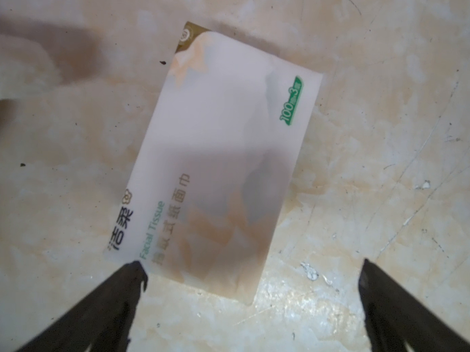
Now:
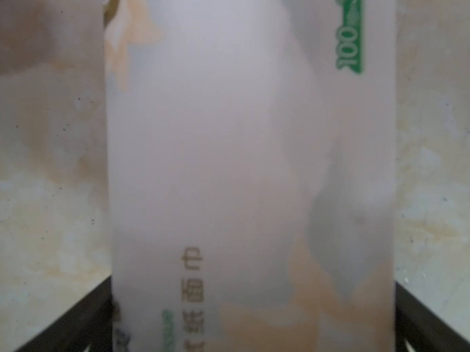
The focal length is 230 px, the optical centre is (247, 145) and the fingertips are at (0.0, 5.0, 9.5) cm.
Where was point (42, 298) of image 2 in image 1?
[92, 253]
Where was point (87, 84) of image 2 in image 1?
[135, 94]
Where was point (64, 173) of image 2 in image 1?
[114, 158]
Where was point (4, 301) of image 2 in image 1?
[60, 258]
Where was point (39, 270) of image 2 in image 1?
[92, 231]
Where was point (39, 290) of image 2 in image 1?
[90, 247]
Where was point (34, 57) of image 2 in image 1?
[90, 73]
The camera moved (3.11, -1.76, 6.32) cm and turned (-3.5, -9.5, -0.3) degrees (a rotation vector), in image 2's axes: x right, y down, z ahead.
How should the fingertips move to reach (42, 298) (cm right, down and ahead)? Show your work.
Same point in image 1: (92, 253)
Lens distortion: small
With the camera's turn undone = (92, 253) rotated by (3.5, 9.5, 0.3) degrees = (145, 227)
Parallax in x = 145 − 42 = 103 px
Pixels from centre = 145 − 247 = -102 px
Depth = (focal length × move right − pixels from centre × move ahead) ÷ parallax = (230 × 3.11 − (-102) × 6.32) ÷ 103 = (715.3 − (-644.64)) ÷ 103 = 1359.94 ÷ 103 = 13.2 cm
Right of the camera ≈ -11.9 cm
Down from the camera ≈ 8.3 cm
Offset = (right, down, depth) − fingertips = (-11.9, 8.3, 13.2) − (0.0, 5.0, 9.5) = (-11.9, 3.3, 3.7) cm
Between the fingers? no
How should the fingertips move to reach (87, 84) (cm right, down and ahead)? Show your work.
Same point in image 1: (135, 94)
Lens distortion: small
With the camera's turn undone = (135, 94) rotated by (3.5, 9.5, 0.3) degrees = (178, 82)
Parallax in x = 178 − 87 = 91 px
Pixels from centre = 178 − 247 = -69 px
Depth = (focal length × move right − pixels from centre × move ahead) ÷ parallax = (230 × 3.11 − (-69) × 6.32) ÷ 91 = (715.3 − (-436.08)) ÷ 91 = 1151.38 ÷ 91 = 12.7 cm
Right of the camera = (x − centre x) × depth ÷ focal length = (87 − 247) × 12.7 ÷ 230 = -8.8 cm
Down from the camera = (y − centre y) × depth ÷ focal length = (84 − 145) × 12.7 ÷ 230 = -3.4 cm
Offset = (right, down, depth) − fingertips = (-8.8, -3.4, 12.7) − (0.0, 5.0, 9.5) = (-8.8, -8.4, 3.2) cm
Between the fingers? no
